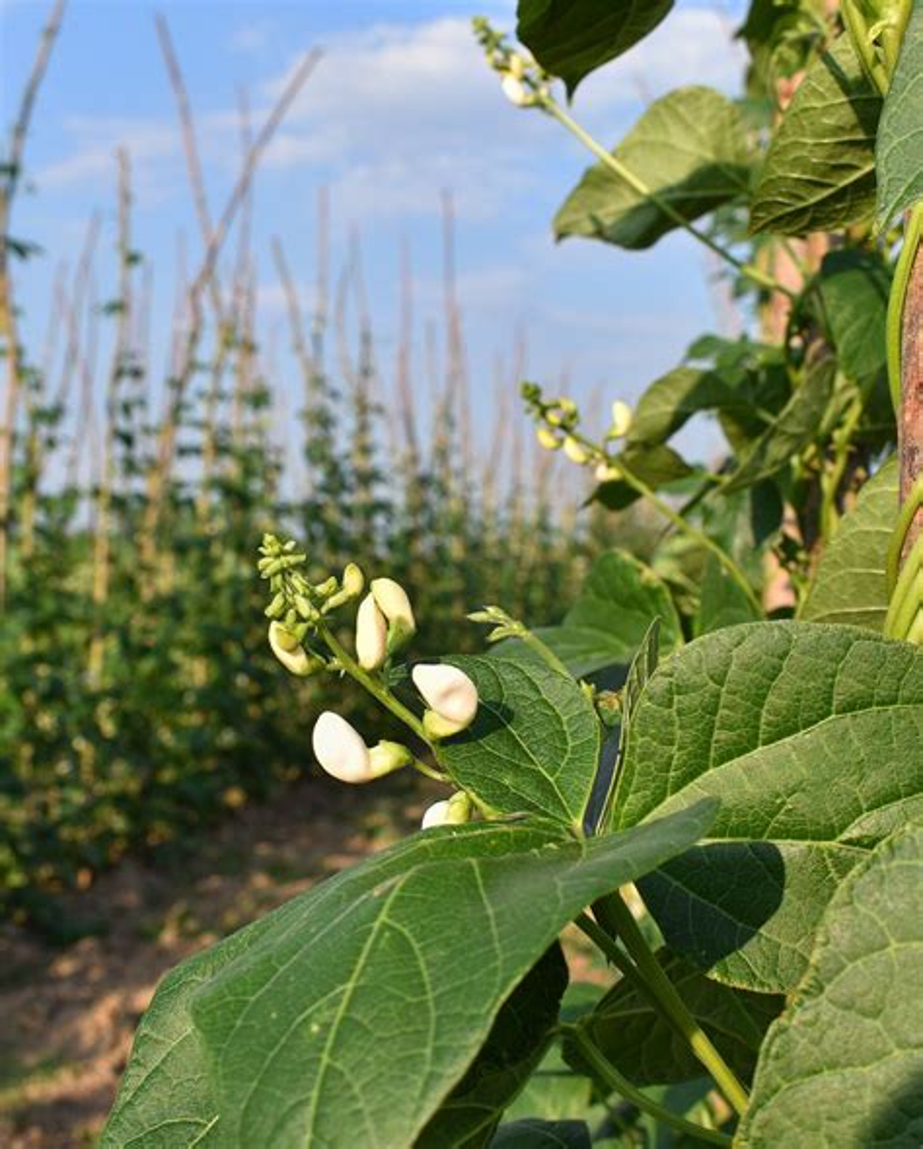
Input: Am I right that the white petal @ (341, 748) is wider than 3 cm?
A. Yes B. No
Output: B
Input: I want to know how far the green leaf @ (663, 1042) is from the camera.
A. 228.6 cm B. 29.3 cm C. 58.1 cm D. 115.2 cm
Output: C
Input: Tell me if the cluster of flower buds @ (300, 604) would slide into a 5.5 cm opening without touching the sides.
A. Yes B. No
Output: A
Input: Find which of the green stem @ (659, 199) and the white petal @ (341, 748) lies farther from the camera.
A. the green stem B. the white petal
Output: A
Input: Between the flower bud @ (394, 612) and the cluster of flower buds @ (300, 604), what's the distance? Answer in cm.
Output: 3.0 cm
